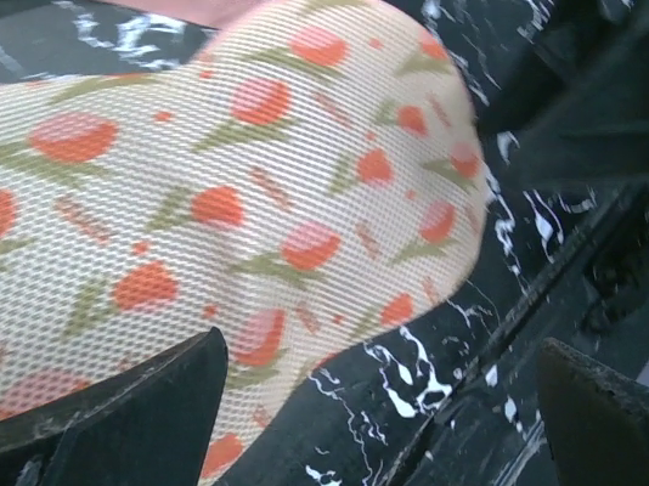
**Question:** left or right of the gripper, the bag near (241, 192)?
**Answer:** Left

